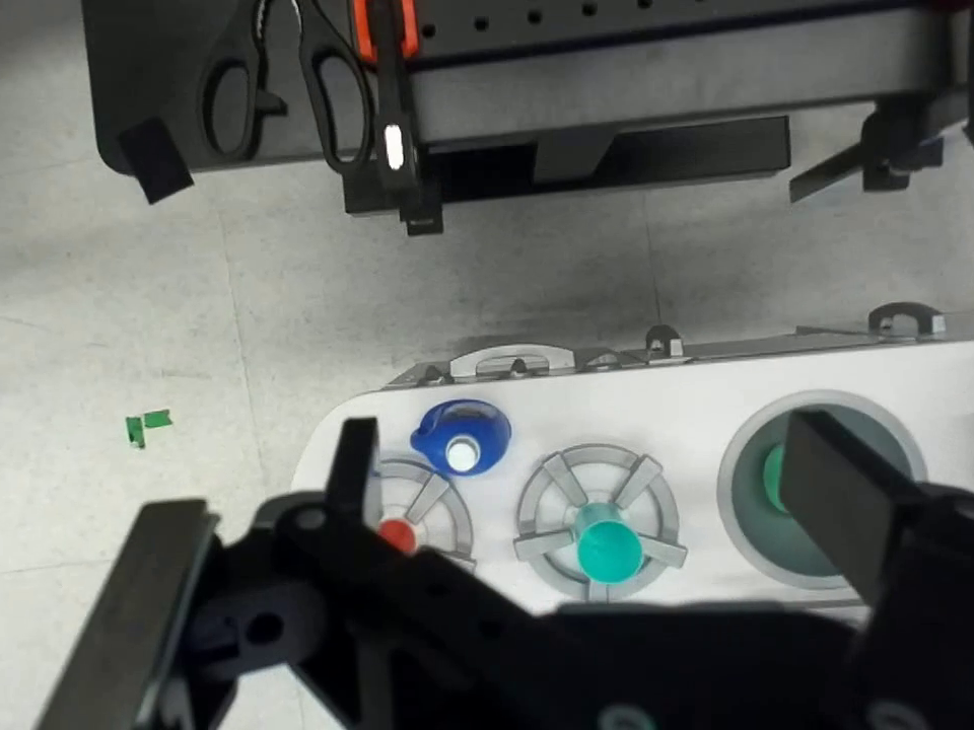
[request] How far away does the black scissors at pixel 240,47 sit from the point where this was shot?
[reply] around 37.3cm
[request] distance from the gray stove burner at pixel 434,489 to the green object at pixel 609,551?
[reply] around 15.1cm
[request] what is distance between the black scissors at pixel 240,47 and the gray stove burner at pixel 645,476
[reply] around 43.1cm
